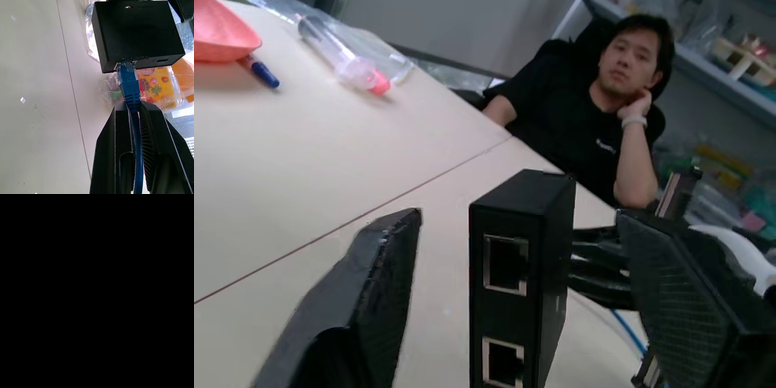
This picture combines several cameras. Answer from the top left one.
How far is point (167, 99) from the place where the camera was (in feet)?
1.232

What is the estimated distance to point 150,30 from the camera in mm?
97

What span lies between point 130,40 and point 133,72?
0.064 feet

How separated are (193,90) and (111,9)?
1.148ft

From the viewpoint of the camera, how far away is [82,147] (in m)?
0.269

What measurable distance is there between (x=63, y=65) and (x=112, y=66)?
22.0cm

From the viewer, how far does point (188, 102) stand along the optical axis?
1.286ft

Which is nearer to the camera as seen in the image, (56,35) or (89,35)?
(56,35)

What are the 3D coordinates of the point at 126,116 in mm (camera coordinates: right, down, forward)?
(14, 10, 79)

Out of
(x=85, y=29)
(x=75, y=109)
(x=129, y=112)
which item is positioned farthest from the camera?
(x=85, y=29)

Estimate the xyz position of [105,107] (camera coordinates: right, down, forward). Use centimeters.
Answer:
(2.3, 2.7, 42.2)

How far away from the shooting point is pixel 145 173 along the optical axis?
0.071m

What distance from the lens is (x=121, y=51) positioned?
0.310 feet

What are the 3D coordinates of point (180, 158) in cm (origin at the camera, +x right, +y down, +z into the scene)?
(3.2, 2.4, 5.9)

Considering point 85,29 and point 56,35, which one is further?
point 85,29

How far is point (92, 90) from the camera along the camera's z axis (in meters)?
0.386

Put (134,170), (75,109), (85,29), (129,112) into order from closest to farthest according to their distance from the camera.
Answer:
1. (134,170)
2. (129,112)
3. (75,109)
4. (85,29)

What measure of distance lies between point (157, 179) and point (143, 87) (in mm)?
332

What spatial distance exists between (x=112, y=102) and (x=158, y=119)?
34.3 cm

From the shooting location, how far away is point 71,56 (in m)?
0.345

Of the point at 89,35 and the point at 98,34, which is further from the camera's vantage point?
the point at 89,35

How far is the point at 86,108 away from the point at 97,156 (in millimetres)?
267

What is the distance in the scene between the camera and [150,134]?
0.067 metres
